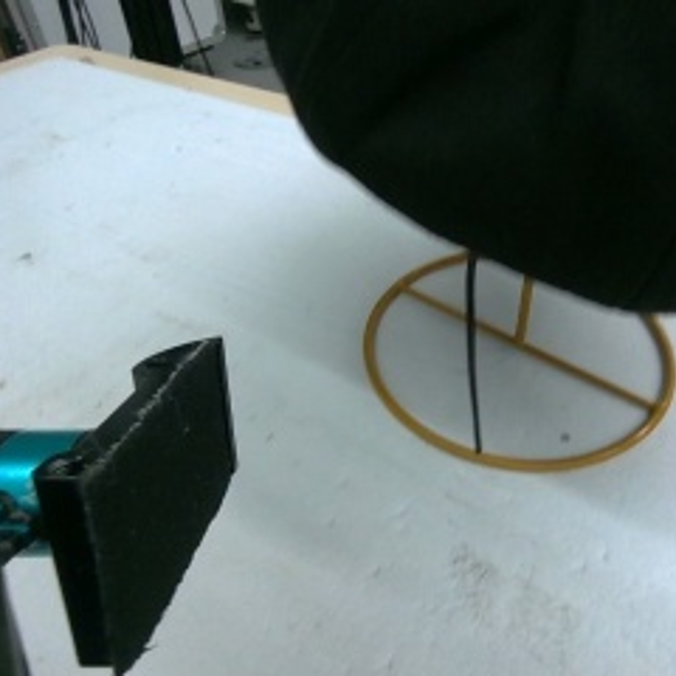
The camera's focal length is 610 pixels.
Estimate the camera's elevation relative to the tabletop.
The camera is at 22.2 centimeters.
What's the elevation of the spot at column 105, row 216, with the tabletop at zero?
It's 0.0 centimeters up.
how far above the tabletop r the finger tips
The drop is 14.0 centimeters.
